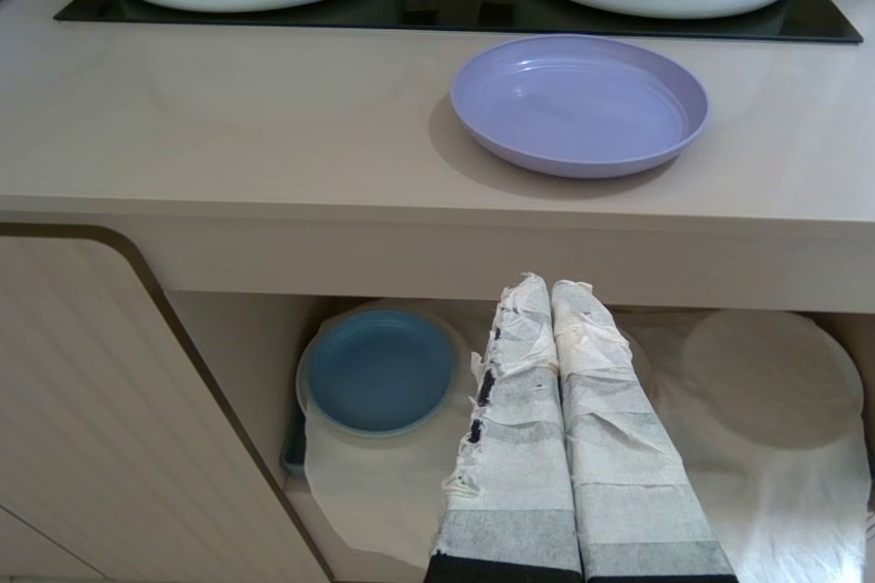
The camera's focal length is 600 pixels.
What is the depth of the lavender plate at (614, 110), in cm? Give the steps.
Physical span ≈ 19.7 cm
Endpoints: (452, 90), (706, 122)
Span in the image = √((706 - 452)² + (122 - 90)²) = 256 px
Distance from the camera = focal length × physical span / span in the image = 600 × 19.7 / 256 = 46.2 cm
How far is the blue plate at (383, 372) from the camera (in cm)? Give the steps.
Physical span ≈ 19.6 cm
Endpoints: (307, 372), (452, 372)
Span in the image = 452 - 307 = 145 px
Distance from the camera = focal length × physical span / span in the image = 600 × 19.6 / 145 = 81.1 cm
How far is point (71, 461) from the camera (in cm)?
70.8
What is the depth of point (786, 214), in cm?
41.0
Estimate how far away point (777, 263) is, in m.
0.438
